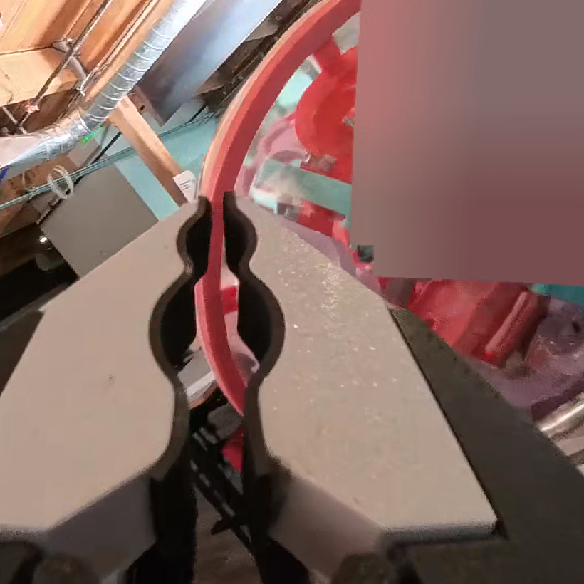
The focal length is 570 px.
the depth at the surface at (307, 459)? 7.3 centimeters from the camera.
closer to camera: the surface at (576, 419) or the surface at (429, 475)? The surface at (429, 475), it seems.
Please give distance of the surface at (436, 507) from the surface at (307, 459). Close to 1.5 centimeters.
